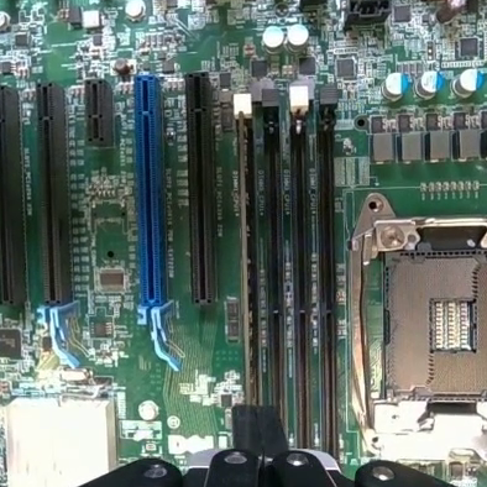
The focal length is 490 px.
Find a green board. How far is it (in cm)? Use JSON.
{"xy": [205, 21], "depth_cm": 19.5}
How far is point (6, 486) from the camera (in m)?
0.214
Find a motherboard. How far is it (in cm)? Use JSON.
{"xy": [268, 181], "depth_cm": 19.1}
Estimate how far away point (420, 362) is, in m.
0.189
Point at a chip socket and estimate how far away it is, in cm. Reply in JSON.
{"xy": [453, 302], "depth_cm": 18.8}
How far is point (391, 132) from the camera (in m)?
0.184
